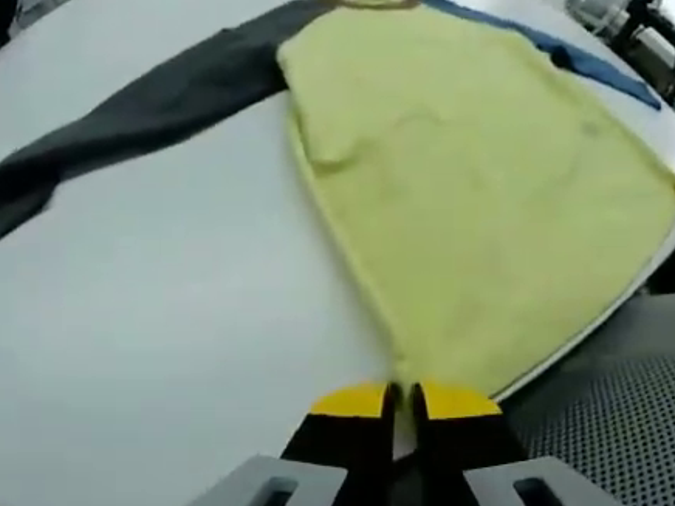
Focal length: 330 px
Query: How far does point <595, 98> lie from the point of view of this shot?
Result: 263 mm or so.
Query: Need to know the nearer one: point <202, 401> or point <135, 181>.
Result: Point <202, 401>, I think.
Query: In this picture, how far from the camera is point <181, 6>?
Result: Its depth is about 326 mm.
Query: For this image, determine the depth of point <545, 248>.
Result: 164 mm or so.
Query: Length of the straight line joining point <202, 401> and point <595, 98>?
Result: Approximately 453 mm.
Query: Is point <618, 188> at less than 100 mm from the camera?
Result: No.
